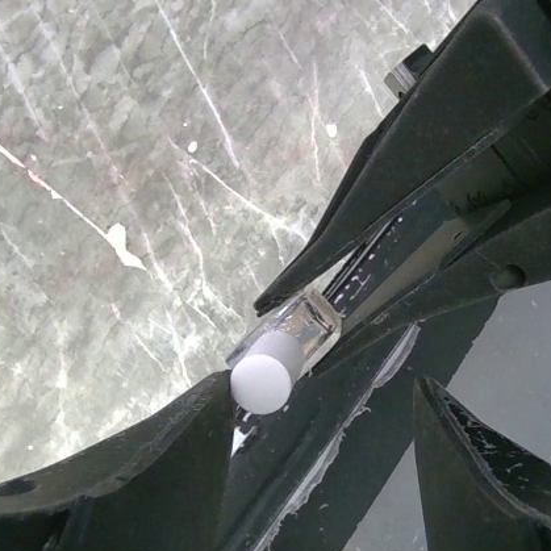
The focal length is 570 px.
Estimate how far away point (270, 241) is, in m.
0.402
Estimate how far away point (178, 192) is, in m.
0.376
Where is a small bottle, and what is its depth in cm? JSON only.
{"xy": [293, 335], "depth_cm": 16.3}
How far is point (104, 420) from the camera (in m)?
0.348
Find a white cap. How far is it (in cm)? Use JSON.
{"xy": [270, 367], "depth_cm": 14.0}
